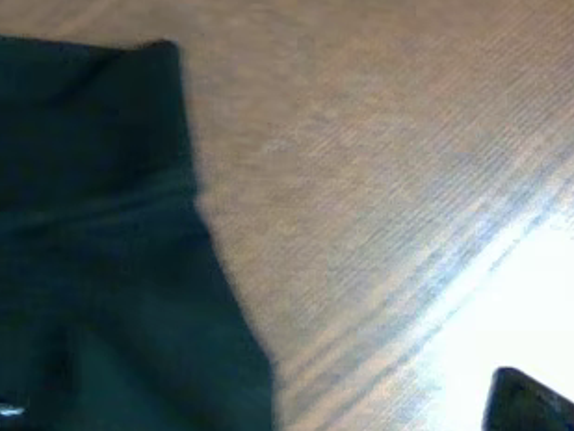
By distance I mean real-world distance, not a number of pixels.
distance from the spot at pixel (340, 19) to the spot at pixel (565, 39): 10.2 cm
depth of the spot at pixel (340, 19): 24.9 cm
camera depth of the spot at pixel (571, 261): 25.2 cm
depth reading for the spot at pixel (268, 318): 22.2 cm
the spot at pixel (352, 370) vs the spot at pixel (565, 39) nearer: the spot at pixel (352, 370)
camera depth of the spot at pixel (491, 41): 26.2 cm
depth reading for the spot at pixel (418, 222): 24.1 cm
